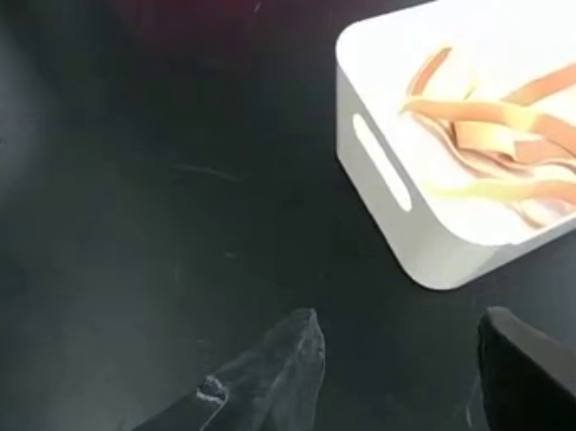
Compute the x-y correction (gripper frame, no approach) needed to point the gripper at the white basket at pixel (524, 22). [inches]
Right by 3.7 in, up by 2.6 in.

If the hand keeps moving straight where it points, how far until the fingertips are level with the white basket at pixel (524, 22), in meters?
Roughly 0.268 m.

